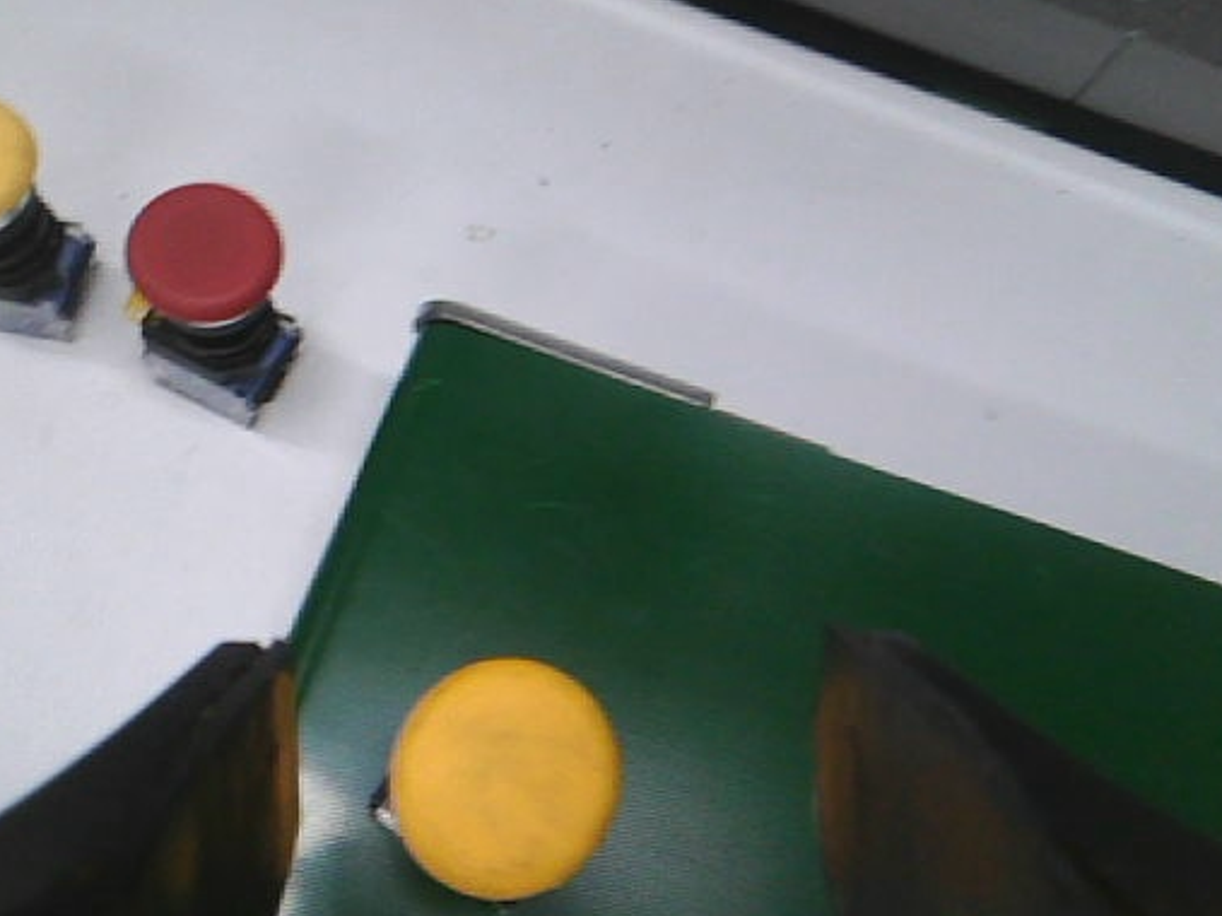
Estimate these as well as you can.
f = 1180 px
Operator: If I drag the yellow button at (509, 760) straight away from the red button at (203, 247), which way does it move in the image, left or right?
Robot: Right
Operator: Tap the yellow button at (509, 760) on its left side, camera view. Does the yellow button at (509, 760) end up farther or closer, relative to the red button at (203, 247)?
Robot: Farther
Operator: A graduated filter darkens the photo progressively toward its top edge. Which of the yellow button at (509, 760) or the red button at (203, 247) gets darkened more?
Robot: The red button
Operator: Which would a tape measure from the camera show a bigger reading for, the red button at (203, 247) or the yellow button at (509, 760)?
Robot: The red button
